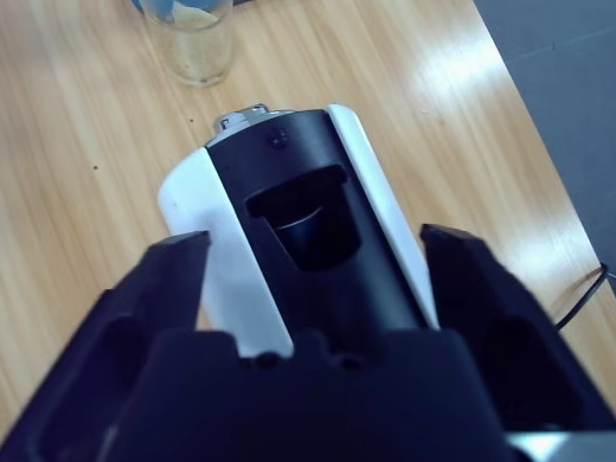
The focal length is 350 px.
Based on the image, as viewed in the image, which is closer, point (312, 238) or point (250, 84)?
point (312, 238)

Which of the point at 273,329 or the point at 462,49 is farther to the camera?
the point at 462,49

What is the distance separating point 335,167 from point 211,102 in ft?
0.853

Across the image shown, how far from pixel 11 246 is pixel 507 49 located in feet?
5.448

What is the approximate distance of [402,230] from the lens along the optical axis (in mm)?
144

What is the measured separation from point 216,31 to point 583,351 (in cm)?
49.1

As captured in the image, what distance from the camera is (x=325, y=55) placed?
15.23 inches

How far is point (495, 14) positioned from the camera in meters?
1.408

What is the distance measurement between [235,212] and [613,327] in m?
0.481

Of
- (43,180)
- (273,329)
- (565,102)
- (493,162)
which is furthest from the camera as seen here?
(565,102)

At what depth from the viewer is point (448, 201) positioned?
38.6 cm

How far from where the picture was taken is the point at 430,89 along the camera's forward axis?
40.6 centimetres

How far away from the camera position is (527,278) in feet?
1.275

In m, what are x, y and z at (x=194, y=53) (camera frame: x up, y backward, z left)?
(0.148, -0.303, 0.095)

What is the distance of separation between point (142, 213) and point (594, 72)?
1856 mm

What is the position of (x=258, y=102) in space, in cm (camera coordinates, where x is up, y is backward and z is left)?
(12.9, -36.2, 5.0)

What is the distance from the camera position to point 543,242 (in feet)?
1.316

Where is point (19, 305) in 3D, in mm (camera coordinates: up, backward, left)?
(-62, -289, 241)

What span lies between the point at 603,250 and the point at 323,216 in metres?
1.627

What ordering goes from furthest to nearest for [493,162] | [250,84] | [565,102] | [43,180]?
[565,102] → [493,162] → [250,84] → [43,180]

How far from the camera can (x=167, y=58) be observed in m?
0.322

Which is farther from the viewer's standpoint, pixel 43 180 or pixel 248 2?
pixel 248 2

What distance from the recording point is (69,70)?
0.332 metres
